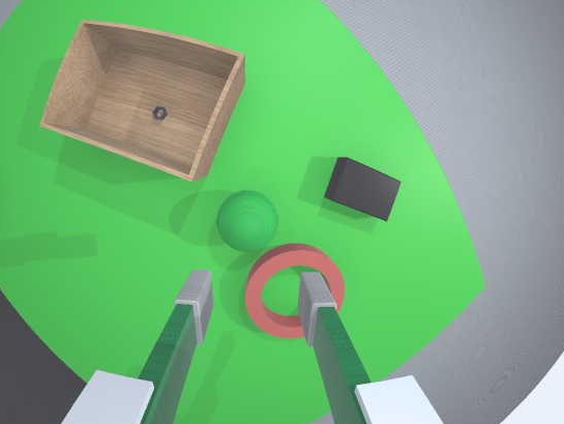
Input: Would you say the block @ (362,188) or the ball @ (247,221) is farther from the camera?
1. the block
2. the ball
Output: 1
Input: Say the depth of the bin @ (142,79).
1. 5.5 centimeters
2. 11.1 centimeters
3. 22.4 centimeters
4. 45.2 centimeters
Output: 3
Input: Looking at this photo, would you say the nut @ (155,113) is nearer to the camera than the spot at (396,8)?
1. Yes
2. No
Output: 1
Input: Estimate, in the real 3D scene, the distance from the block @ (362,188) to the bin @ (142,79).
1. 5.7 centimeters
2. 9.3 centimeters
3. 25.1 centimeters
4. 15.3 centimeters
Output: 3
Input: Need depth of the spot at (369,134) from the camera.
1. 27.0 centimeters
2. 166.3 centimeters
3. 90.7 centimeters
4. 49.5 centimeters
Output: 1
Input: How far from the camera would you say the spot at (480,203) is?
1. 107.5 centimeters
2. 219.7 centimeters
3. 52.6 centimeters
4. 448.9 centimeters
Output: 1
